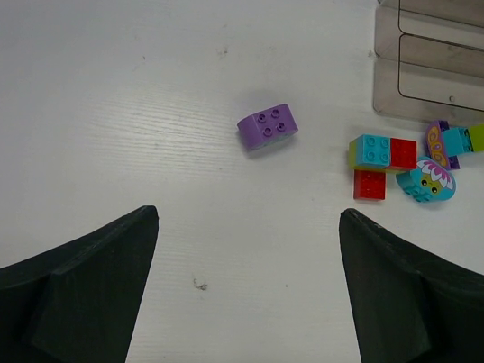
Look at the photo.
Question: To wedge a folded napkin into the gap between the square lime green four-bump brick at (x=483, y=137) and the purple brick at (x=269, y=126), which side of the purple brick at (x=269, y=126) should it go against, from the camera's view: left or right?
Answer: right

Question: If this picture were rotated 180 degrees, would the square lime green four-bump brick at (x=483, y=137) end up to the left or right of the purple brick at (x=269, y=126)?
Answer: left

